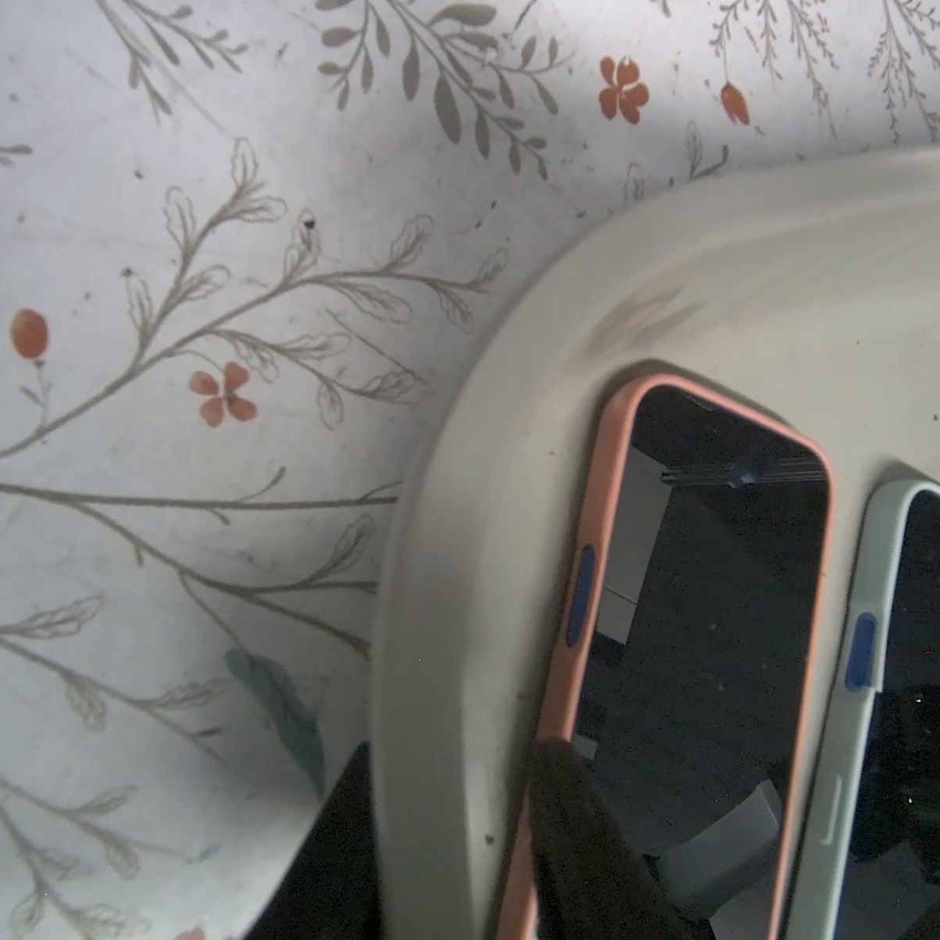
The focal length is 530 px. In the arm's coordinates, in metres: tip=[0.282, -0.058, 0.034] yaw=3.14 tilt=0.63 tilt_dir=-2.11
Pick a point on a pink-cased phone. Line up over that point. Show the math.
Pink-cased phone: pixel (616, 428)
Where the gripper would land: (421, 721)
Gap right in the image: about 0.044 m
Gap up in the image: about 0.060 m
Image right, in the arm's axes = (cos(yaw), sin(yaw)) = (cos(3.14), sin(3.14)) = (-1.000, 0.002)
Image up, in the arm's axes = (-sin(yaw), cos(yaw)) = (-0.002, -1.000)
Move = gap right * image right + gap up * image up = 0.044 * (-1.000, 0.002) + 0.060 * (-0.002, -1.000) = (-0.044, -0.060) m
Target = tip + move = (0.282, -0.058) + (-0.044, -0.060) = (0.238, -0.118) m
Length of the move = sqrt((-0.044)^2 + (-0.060)^2) = 0.074 m
Lined up already (within 0.02 m)? 0.074 >= 0.02, so no
